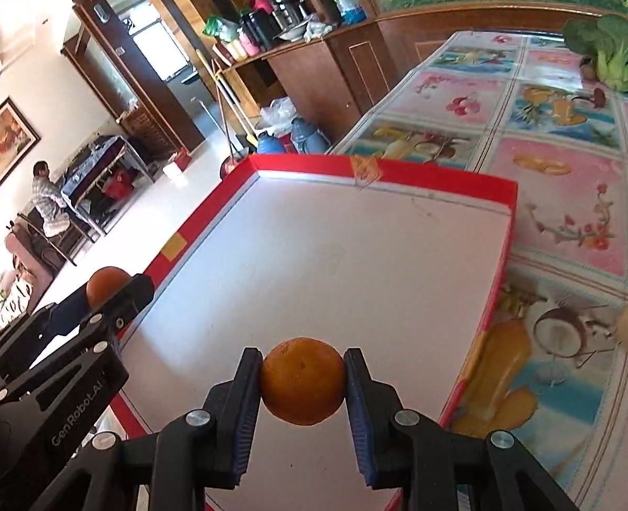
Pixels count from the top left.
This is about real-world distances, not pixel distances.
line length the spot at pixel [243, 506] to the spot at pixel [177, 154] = 137.4 inches
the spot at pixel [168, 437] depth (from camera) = 2.4 inches
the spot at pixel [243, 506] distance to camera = 5.1 inches
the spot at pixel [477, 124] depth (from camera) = 11.0 inches
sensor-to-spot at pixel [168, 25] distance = 64.0 inches
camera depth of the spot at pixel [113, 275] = 6.2 inches
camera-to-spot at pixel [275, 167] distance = 12.5 inches
